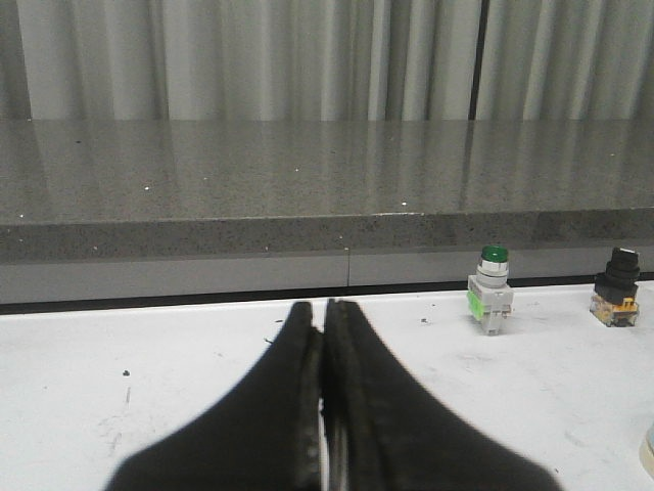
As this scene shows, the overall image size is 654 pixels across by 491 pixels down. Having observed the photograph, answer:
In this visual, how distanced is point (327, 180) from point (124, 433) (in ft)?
1.250

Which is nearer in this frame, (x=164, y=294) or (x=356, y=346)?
(x=356, y=346)

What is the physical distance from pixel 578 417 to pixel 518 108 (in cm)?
93.9

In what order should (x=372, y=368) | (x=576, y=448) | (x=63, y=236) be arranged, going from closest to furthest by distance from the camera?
(x=372, y=368), (x=576, y=448), (x=63, y=236)

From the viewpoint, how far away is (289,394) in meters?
0.078

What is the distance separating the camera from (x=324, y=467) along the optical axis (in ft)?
0.681

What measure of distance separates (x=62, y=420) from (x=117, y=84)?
0.826 meters

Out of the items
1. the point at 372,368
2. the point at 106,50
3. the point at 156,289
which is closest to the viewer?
the point at 372,368

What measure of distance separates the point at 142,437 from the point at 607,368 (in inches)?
15.07

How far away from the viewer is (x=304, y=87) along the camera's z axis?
3.683ft

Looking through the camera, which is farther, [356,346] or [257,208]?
[257,208]

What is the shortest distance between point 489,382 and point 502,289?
0.090m

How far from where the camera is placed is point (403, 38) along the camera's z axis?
110.4 cm

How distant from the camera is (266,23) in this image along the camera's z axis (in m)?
1.026

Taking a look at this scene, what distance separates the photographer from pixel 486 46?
1113 mm

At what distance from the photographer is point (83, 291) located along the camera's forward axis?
518 millimetres

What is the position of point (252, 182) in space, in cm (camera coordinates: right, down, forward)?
(-9.4, -5.0, 63.1)

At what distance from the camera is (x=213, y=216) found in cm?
50.9

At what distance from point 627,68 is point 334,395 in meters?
1.351

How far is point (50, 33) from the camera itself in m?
0.984

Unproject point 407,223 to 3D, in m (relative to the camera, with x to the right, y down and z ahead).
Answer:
(0.084, 0.001, 0.529)

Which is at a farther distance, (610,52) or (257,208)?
(610,52)

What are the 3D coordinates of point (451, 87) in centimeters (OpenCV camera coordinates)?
(27.9, -30.5, 113.8)
